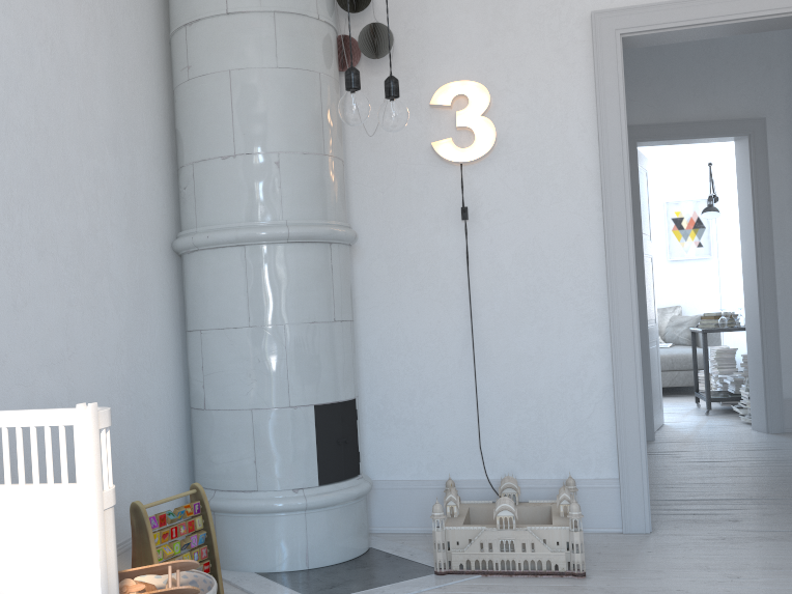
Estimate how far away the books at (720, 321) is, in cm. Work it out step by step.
Endpoints: (699, 324), (737, 323)
Real span: about 32.8 cm
Span in pixels = sqrt((737 - 699)^2 + (324 - 323)^2) = 38 px
Focal length: about 920 px
Distance = focal length * real span / span in pixels = 920 * 32.8 / 38 = 794.1 cm
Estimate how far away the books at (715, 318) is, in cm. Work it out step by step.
Endpoints: (701, 317), (733, 320)
Real span: about 28.0 cm
Span in pixels = sqrt((733 - 701)^2 + (320 - 317)^2) = 32 px
Distance = focal length * real span / span in pixels = 920 * 28.0 / 32 = 805.0 cm
